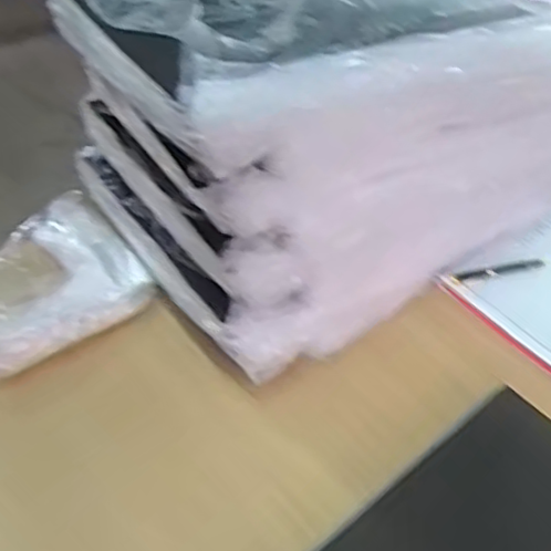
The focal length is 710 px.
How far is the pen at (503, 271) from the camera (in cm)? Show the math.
Edge pixels: (452, 279), (544, 262)
Actual size across the line of sight ≈ 12.6 cm
Size in the image = √((544 - 452)² + (279 - 262)²) = 94 px
Depth = focal length · actual size / size in the image = 710 · 12.6 / 94 = 95.2 cm
